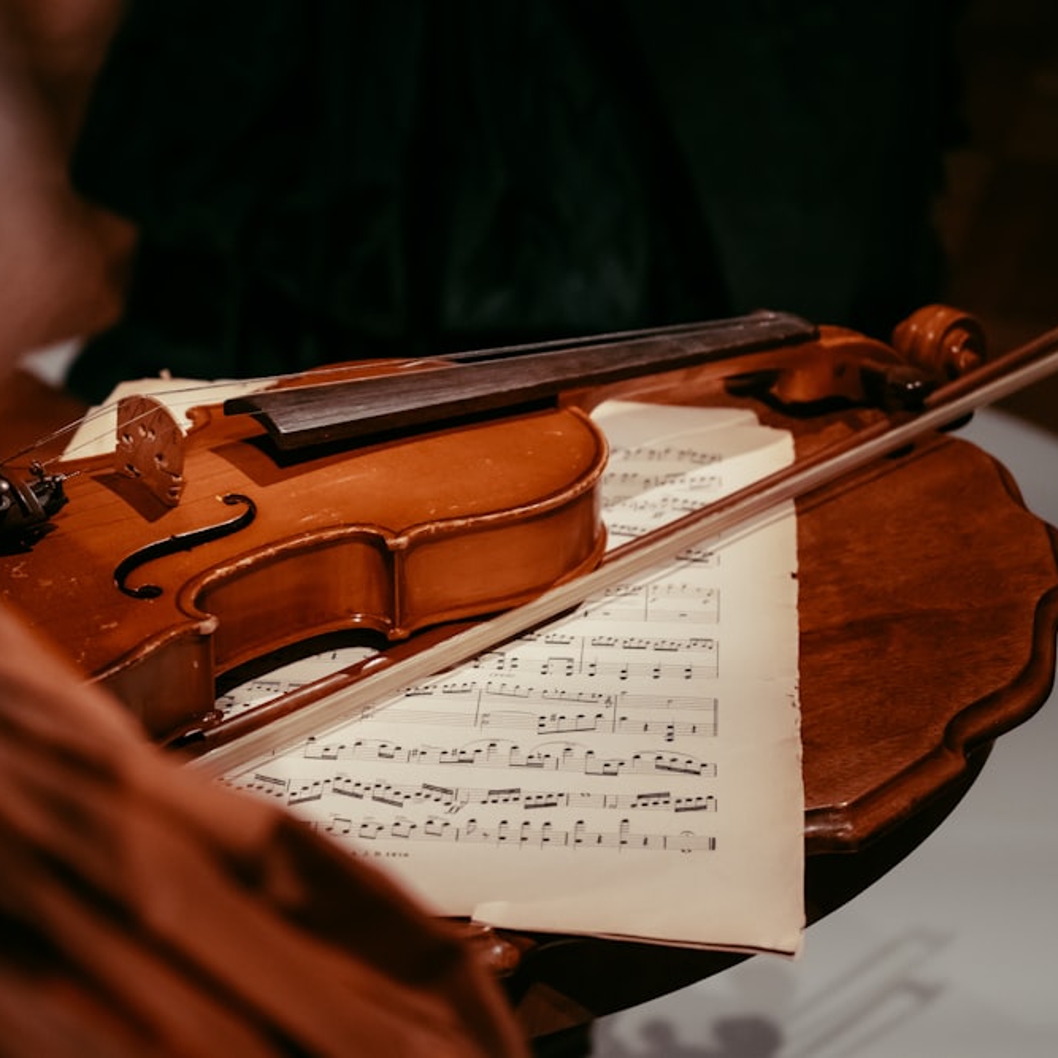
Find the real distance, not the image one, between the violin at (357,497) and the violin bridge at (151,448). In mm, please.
88 mm
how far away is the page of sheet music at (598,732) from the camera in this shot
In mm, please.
860 mm
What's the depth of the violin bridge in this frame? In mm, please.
911 mm
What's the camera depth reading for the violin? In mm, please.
911 mm
